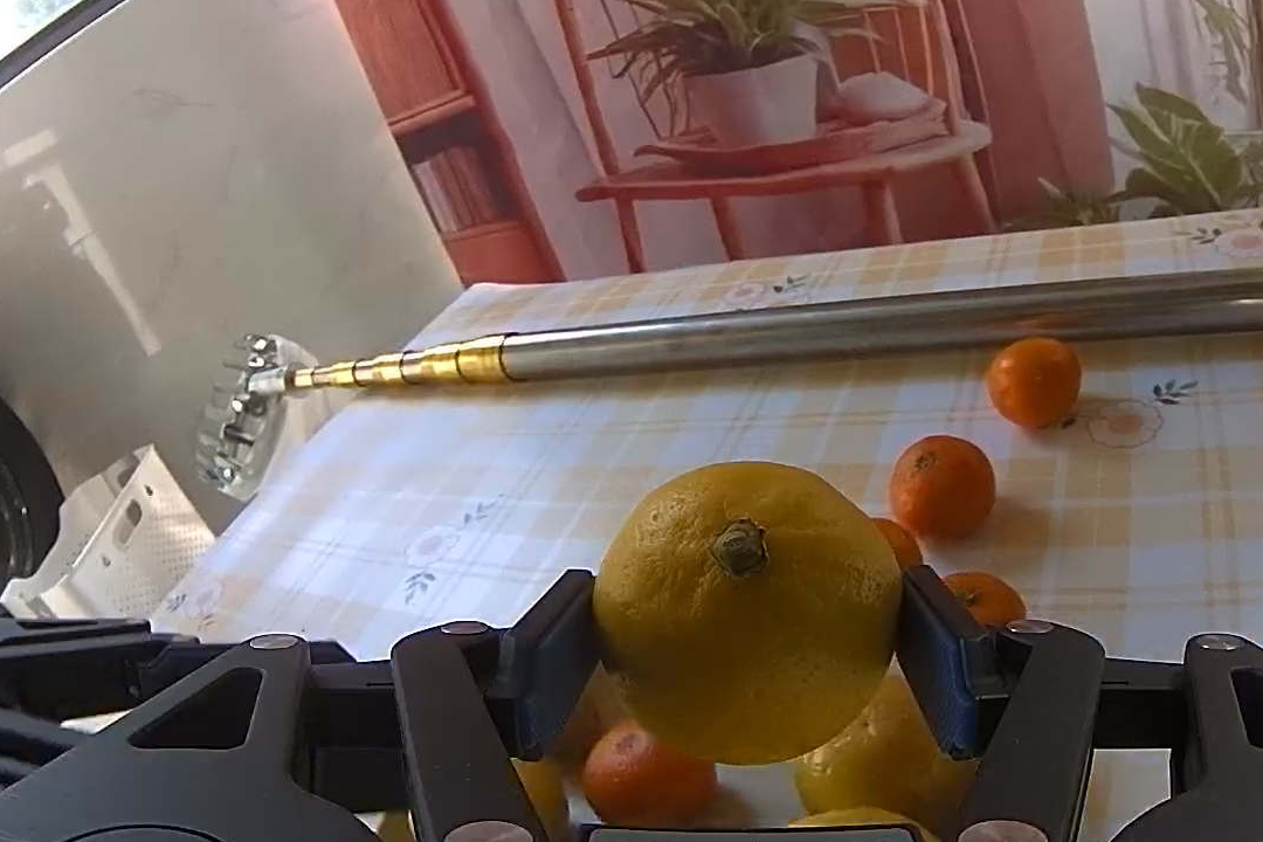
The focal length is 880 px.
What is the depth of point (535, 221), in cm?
103.3
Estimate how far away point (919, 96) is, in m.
0.771
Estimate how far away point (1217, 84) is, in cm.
64.0
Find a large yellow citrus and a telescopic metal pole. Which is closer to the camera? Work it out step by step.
Large yellow citrus: pixel (749, 607), depth ~ 11.6 cm
Telescopic metal pole: pixel (906, 326), depth ~ 40.8 cm
Compare the depths: 11.6 < 40.8
Closer: large yellow citrus
